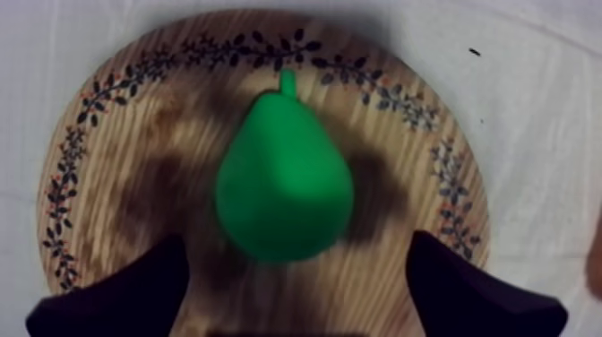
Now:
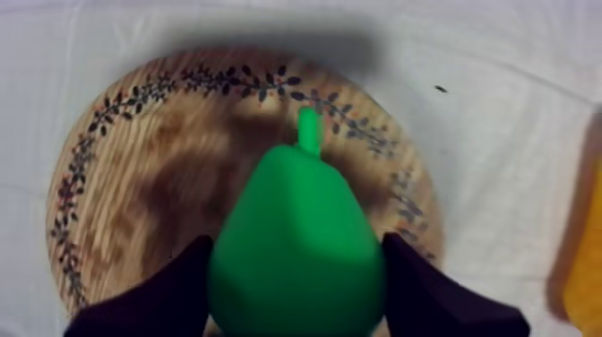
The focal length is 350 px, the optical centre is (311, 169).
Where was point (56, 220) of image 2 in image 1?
[49, 228]
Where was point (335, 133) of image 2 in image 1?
[365, 103]
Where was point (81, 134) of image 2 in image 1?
[69, 127]
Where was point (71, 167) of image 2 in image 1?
[60, 166]
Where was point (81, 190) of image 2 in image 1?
[73, 192]
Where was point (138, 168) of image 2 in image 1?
[136, 160]
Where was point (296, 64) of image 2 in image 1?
[315, 27]
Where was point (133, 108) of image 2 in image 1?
[126, 90]
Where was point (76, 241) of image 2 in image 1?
[72, 251]
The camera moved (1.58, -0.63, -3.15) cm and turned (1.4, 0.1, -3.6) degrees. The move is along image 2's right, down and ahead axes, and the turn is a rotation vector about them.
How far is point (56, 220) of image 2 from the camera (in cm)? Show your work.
Same point in image 1: (49, 228)
Lens distortion: too large to triangulate
Estimated depth ≈ 21.6 cm
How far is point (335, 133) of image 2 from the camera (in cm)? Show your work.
Same point in image 1: (365, 103)
Lens distortion: small
Corrected for the turn = (365, 103) rotated by (-1.4, -0.1, 3.6) degrees = (368, 115)
Shift in x = 368 − 335 = 33 px
Pixels from centre = 368 − 311 = 57 px
Depth = (focal length × move right − pixels from centre × move ahead) / shift = (350 × 1.58 − 57 × (-3.15)) / 33 = (553 − (-179.55)) / 33 = 732.55 / 33 = 22.2 cm
